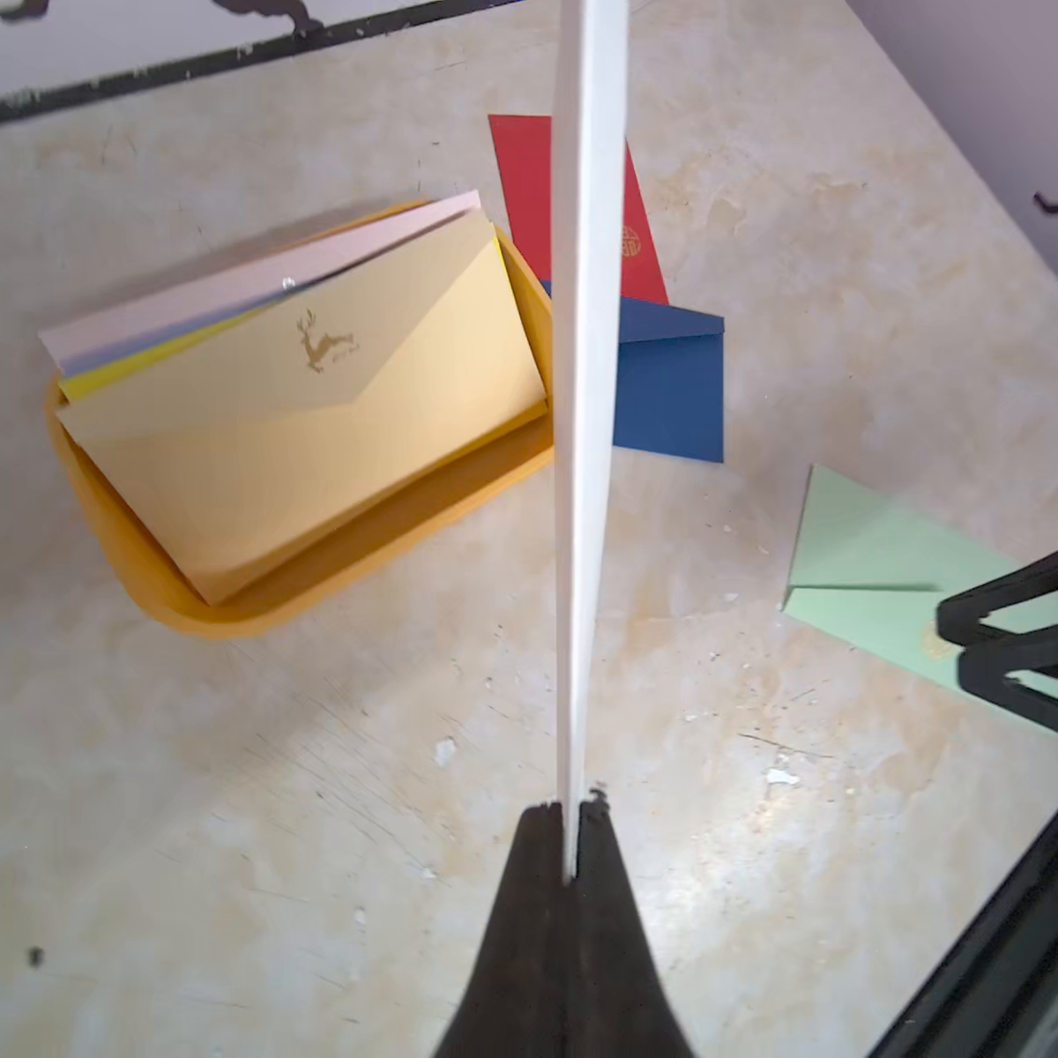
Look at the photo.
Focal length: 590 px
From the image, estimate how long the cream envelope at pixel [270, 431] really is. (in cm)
21.5 cm

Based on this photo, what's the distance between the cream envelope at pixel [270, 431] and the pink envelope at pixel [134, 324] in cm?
7.2 cm

